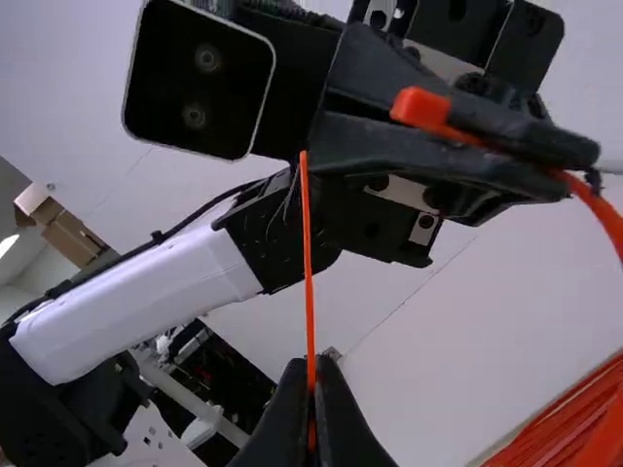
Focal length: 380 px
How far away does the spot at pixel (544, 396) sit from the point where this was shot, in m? 0.468 m.
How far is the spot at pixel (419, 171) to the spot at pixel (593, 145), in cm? 3.2 cm.
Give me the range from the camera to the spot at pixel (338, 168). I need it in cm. 11.5 cm.
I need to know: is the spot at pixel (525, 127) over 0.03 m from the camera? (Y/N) Y.
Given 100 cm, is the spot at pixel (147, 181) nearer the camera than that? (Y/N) Y.
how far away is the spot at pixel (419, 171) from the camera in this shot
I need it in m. 0.085 m.
